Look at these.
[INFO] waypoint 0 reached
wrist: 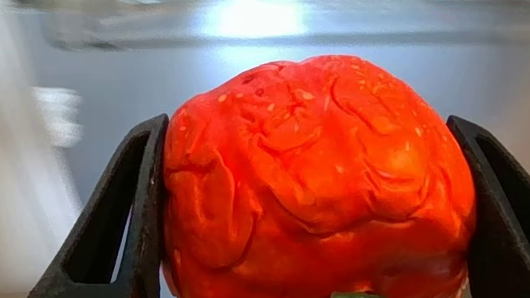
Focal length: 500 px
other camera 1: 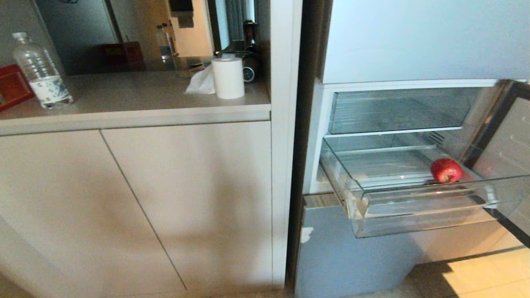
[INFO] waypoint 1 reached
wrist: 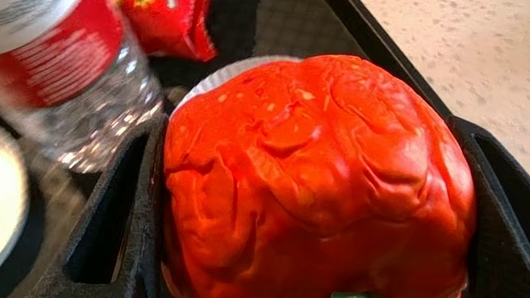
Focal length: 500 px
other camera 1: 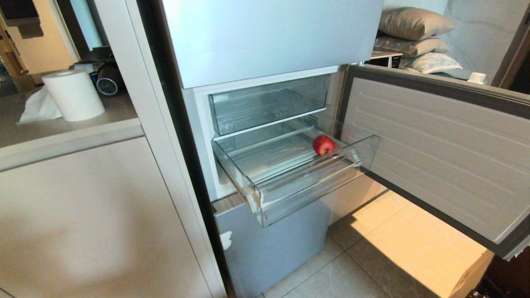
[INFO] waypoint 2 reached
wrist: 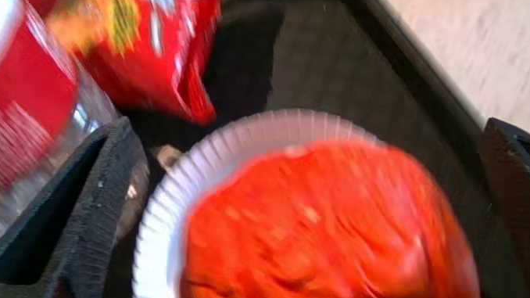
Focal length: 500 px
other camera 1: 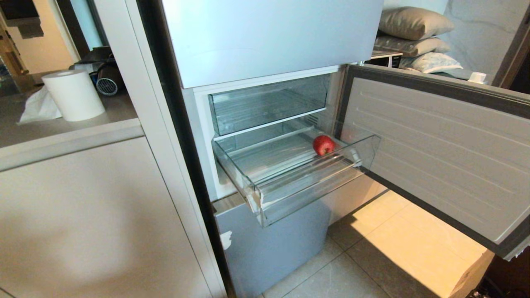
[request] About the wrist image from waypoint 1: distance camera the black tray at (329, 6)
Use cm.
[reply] The camera is 30.6 centimetres from the black tray at (329, 6).
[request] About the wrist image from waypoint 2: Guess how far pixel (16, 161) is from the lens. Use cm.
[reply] It's roughly 14.8 centimetres from the lens.
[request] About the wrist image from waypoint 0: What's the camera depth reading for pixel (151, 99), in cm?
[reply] Somewhere near 61.3 centimetres.
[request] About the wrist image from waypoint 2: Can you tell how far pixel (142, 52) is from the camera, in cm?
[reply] It's 20.0 centimetres away.
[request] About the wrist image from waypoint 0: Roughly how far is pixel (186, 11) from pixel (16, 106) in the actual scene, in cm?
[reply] About 31.9 centimetres.
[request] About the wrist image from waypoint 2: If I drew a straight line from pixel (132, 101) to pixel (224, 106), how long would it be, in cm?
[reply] 4.2 centimetres or so.
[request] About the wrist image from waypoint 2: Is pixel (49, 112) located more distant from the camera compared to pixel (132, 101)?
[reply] Nope
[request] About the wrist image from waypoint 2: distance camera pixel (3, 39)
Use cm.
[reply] Estimated at 13.2 centimetres.
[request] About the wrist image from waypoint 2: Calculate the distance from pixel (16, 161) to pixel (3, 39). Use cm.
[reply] About 3.6 centimetres, straight-line.
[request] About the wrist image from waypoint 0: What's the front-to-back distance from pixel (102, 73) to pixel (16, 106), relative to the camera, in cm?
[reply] Around 12.3 centimetres, I think.
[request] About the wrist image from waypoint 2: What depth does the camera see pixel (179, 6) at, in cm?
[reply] Pixel (179, 6) sits about 21.2 centimetres away.
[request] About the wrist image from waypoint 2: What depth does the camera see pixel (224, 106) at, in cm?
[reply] It's about 23.4 centimetres away.
